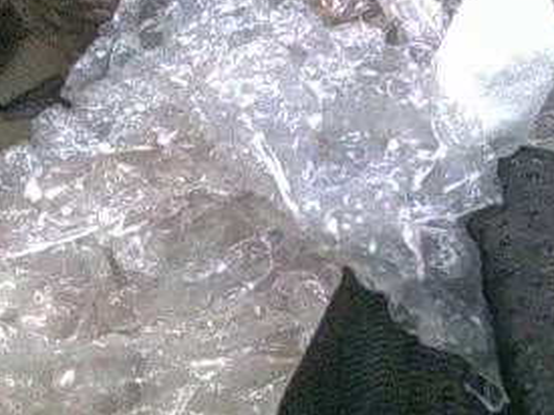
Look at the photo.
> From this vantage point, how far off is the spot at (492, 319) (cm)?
Close to 6.8 cm.
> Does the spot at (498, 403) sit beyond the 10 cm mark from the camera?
Nope
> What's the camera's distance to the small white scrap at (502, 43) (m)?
Close to 0.083 m.
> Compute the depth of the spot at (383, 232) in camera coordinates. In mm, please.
The depth is 69 mm.
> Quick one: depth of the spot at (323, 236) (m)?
Its depth is about 0.069 m.
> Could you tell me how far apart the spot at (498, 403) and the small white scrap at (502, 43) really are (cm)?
That's roughly 3.9 cm.
